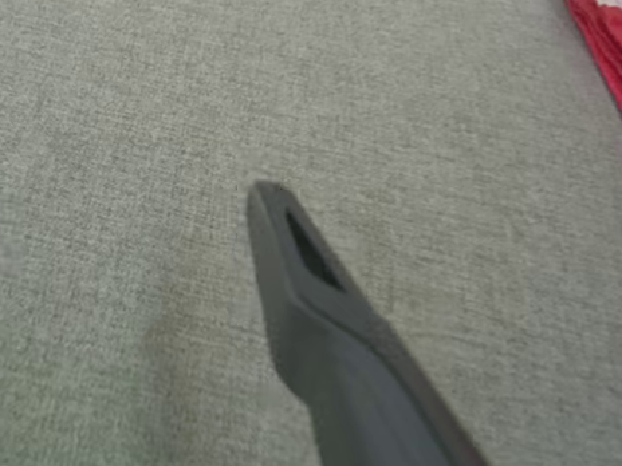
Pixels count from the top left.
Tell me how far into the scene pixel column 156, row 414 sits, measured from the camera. That's 5.2in.
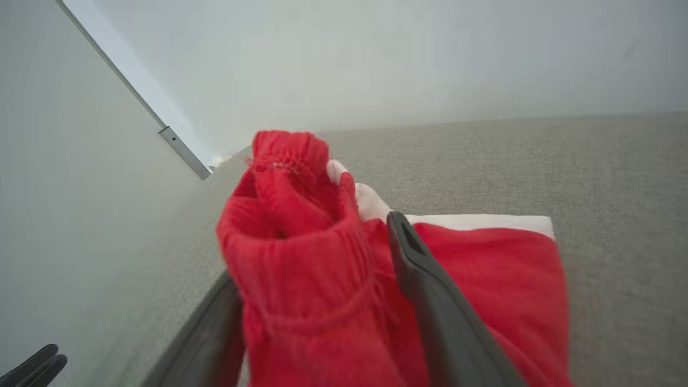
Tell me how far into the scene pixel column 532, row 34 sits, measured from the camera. That's 11.3in.
